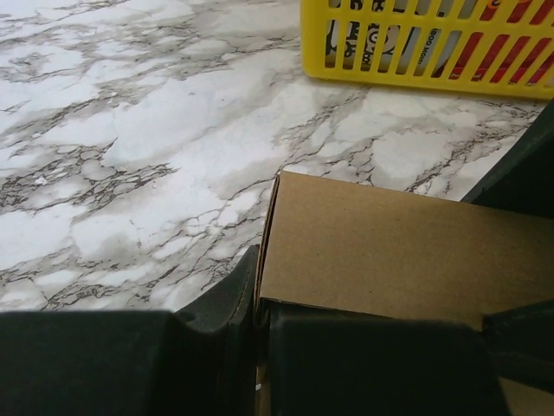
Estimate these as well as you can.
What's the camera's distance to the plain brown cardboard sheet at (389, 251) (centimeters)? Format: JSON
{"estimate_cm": 9.0}

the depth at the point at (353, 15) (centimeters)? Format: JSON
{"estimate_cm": 23.2}

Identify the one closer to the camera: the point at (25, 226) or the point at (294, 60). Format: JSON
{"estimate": "point at (25, 226)"}

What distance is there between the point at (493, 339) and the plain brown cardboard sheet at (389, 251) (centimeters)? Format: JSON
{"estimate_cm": 3.0}

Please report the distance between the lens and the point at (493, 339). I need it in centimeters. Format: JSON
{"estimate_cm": 7.7}

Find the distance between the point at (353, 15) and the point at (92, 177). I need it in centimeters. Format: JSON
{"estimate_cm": 21.3}

